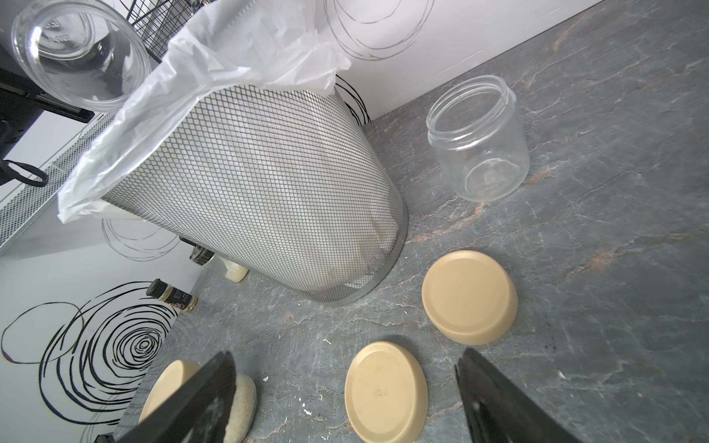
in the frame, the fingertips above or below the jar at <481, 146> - Below.
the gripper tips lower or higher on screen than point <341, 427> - Higher.
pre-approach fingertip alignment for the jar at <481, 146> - 12.4 cm right, 4.2 cm up.
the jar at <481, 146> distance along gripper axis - 17.6 cm.
